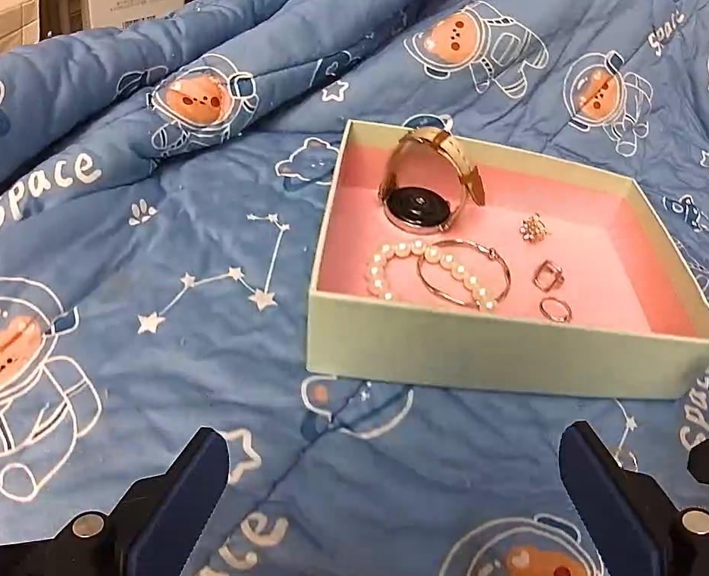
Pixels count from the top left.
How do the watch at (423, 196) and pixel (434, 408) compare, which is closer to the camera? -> pixel (434, 408)
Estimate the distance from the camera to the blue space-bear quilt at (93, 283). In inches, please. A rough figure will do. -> 8 inches
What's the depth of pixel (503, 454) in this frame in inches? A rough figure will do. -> 7 inches
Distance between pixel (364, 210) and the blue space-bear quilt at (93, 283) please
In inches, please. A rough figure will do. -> 6 inches
